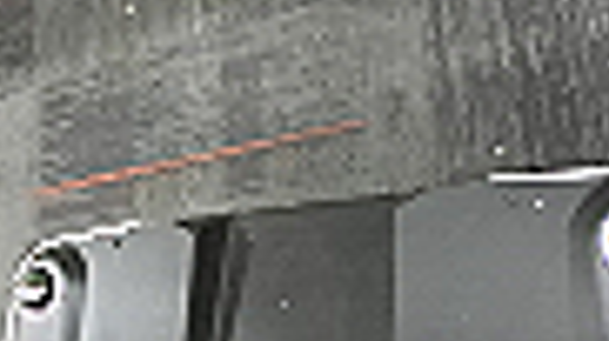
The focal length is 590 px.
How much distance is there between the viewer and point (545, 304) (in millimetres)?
379

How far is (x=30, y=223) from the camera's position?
3.338ft

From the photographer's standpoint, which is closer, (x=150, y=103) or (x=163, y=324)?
(x=163, y=324)

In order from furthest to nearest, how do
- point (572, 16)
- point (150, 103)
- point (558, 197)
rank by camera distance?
point (150, 103) → point (572, 16) → point (558, 197)

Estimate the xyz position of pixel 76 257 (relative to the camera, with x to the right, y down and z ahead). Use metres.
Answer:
(-0.226, 0.087, 0.586)

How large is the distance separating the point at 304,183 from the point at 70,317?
352 millimetres

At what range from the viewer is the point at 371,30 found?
81.0 centimetres

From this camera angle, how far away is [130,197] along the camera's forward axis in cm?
93.3

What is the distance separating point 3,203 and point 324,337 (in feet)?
2.636

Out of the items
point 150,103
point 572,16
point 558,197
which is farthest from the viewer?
point 150,103

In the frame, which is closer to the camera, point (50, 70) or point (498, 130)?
point (498, 130)

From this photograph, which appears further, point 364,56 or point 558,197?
point 364,56

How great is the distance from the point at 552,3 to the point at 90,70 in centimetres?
73.8

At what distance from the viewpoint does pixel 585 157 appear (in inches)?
25.73

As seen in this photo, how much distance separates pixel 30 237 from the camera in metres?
1.010

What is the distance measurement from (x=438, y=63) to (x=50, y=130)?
68.1 cm

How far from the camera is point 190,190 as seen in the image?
885 millimetres

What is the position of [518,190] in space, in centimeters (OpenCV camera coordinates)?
(15.3, 1.5, 41.3)

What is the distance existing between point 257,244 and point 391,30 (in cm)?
39.1

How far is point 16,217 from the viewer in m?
1.036

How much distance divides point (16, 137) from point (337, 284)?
81.4 cm

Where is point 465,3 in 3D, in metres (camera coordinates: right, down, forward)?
(0.206, -0.214, 0.759)

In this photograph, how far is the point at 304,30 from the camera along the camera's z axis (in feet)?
2.811
